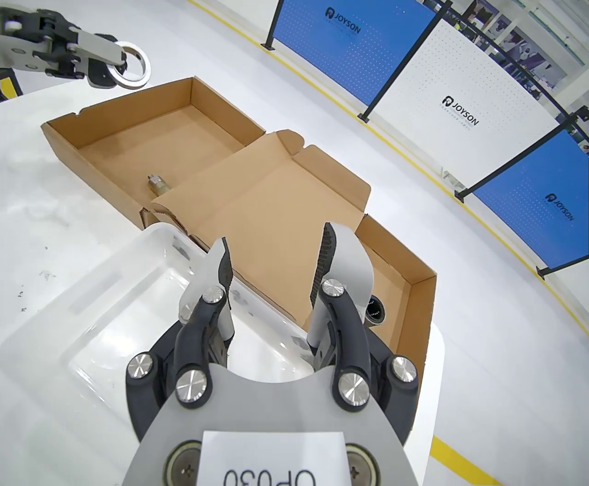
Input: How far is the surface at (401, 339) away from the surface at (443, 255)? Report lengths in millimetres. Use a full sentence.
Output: Measured in 3D, the distance from the surface at (401, 339) to the surface at (443, 255) is 1783 mm.
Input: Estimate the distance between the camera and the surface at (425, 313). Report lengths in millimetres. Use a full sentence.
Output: In camera coordinates, the surface at (425, 313) has a depth of 430 mm.
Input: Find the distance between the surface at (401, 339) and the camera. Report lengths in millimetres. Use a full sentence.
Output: As far as I can tell, the surface at (401, 339) is 426 mm from the camera.
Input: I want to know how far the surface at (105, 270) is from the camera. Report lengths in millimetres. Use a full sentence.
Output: The camera sees the surface at (105, 270) at a depth of 241 mm.
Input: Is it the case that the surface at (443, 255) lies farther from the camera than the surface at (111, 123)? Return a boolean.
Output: true
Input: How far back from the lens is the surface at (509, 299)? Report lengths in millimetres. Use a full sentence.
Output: The z-distance from the camera to the surface at (509, 299) is 1859 mm.
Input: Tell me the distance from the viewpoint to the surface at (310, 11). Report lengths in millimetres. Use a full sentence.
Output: Looking through the camera, the surface at (310, 11) is about 2092 mm away.
